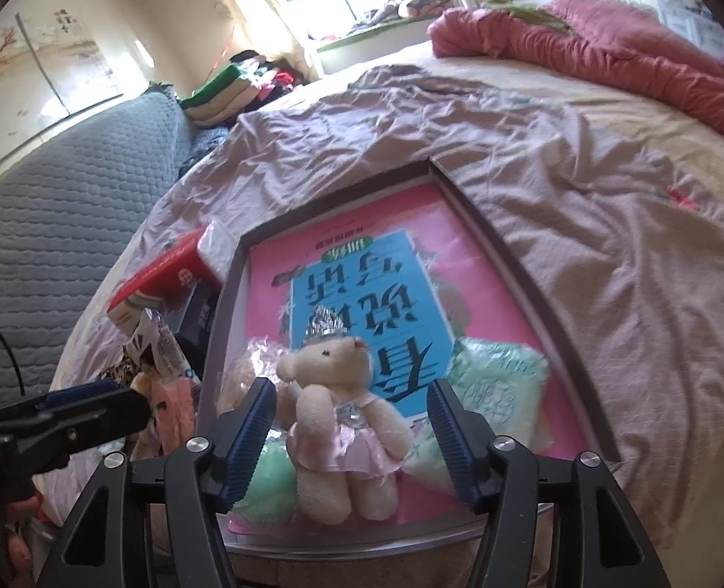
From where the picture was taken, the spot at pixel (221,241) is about 29.1cm away.
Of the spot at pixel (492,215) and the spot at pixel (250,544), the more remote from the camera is the spot at pixel (492,215).
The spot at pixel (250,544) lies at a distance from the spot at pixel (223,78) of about 208.5cm.
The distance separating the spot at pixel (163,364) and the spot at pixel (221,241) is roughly 14.6cm.
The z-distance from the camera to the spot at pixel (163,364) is 19.1cm.
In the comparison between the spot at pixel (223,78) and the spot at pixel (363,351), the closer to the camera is the spot at pixel (363,351).
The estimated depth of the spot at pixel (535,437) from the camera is 12.5cm.
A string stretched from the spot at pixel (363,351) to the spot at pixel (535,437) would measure 10.3cm.
